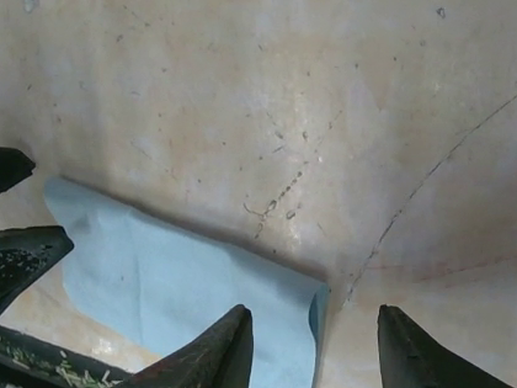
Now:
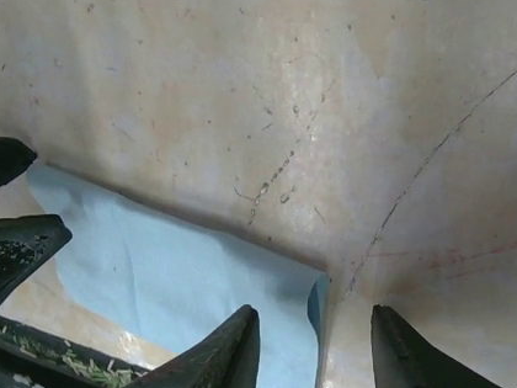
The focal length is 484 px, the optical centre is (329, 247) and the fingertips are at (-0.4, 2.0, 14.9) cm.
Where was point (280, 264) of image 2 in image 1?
[283, 274]
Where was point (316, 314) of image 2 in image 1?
[316, 323]
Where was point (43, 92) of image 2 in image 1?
[66, 112]
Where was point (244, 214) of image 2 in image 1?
[251, 229]
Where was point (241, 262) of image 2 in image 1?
[247, 273]
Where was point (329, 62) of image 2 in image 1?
[337, 94]
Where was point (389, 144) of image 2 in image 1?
[387, 168]
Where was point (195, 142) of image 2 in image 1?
[209, 161]
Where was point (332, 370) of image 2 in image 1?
[328, 377]
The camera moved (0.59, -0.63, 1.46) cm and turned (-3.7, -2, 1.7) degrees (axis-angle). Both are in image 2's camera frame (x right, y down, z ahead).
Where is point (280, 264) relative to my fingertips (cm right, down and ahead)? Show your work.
In image 1: (283, 274)
Lens distortion: small
With the camera's turn undone = (283, 274) rotated by (3.7, 2, -1.7) degrees = (300, 244)
Shift in x = 300 - 280 = 20 px
Pixels from centre = 300 - 329 = -29 px
Depth = (focal length * move right - pixels from centre * move ahead) / shift = (484 * 0.59 - (-29) * 1.46) / 20 = (285.56 - (-42.34)) / 20 = 327.9 / 20 = 16.4 cm
Right of the camera = (x - centre x) * depth / focal length = (280 - 329) * 16.4 / 484 = -1.7 cm
Down from the camera = (y - centre y) * depth / focal length = (264 - 247) * 16.4 / 484 = 0.6 cm
From the fingertips = (right, down, depth) - fingertips = (-1.7, 0.6, 16.4) - (-0.4, 2.0, 14.9) = (-1.3, -1.4, 1.5) cm
Between the fingers? no
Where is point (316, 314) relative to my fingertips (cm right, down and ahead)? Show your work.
In image 1: (316, 323)
Lens distortion: small
With the camera's turn undone = (316, 323) rotated by (3.7, 2, -1.7) degrees = (335, 291)
Shift in y = 291 - 314 = -23 px
Pixels from centre = 291 - 247 = 44 px
Depth = (focal length * move down - pixels from centre * move ahead) / shift = (484 * (-0.63) - 44 * 1.46) / (-23) = (-304.92 - 64.24) / (-23) = -369.16 / (-23) = 16.1 cm
Right of the camera = (x - centre x) * depth / focal length = (316 - 329) * 16.1 / 484 = -0.4 cm
Down from the camera = (y - centre y) * depth / focal length = (314 - 247) * 16.1 / 484 = 2.2 cm
From the fingertips = (right, down, depth) - fingertips = (-0.4, 2.2, 16.1) - (-0.4, 2.0, 14.9) = (0.0, 0.2, 1.2) cm
Between the fingers? maybe
